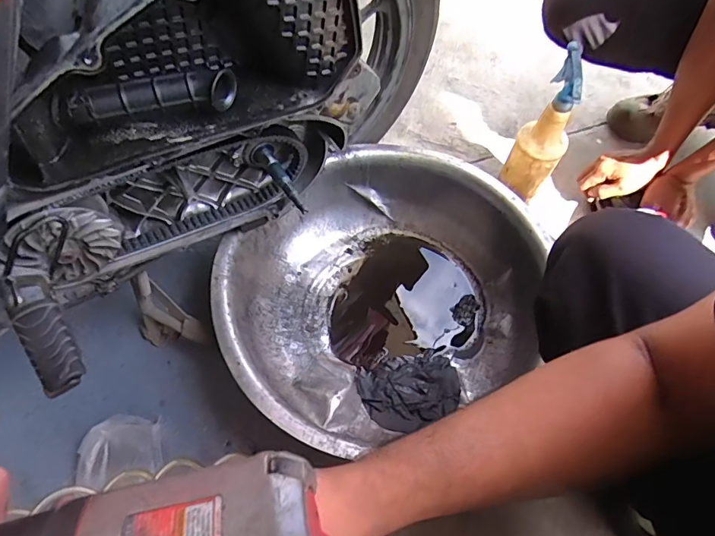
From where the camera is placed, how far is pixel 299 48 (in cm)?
45.2

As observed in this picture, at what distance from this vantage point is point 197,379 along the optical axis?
2.380 feet

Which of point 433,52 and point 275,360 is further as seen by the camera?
point 433,52

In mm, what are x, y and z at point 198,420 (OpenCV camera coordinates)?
(-250, 240, 700)

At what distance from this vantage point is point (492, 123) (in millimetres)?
1013

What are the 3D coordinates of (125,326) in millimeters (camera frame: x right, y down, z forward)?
(-396, 101, 765)

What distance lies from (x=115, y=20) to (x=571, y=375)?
0.412 metres

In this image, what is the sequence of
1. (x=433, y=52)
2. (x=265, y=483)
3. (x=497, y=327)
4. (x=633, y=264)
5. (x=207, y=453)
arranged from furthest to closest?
(x=433, y=52)
(x=497, y=327)
(x=207, y=453)
(x=633, y=264)
(x=265, y=483)

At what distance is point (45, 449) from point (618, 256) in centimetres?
81.7

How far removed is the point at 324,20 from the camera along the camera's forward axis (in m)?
0.442

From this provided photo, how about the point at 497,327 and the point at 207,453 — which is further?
the point at 497,327

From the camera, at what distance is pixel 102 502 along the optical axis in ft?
0.620

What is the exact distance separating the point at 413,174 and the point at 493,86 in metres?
0.412

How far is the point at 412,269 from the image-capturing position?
54.05 inches

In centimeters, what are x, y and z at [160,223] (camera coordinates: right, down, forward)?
(-25.9, -5.8, 59.6)

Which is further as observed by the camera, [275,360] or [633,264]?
[275,360]

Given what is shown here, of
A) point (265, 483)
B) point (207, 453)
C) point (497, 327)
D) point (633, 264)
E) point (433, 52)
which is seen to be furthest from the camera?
point (433, 52)

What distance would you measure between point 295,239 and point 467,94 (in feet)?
1.762

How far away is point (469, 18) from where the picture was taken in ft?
3.347

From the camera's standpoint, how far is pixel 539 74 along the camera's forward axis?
1.062 m

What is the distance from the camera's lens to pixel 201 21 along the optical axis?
457 mm

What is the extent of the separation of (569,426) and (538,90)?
95.7 cm

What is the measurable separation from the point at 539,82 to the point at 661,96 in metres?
0.247
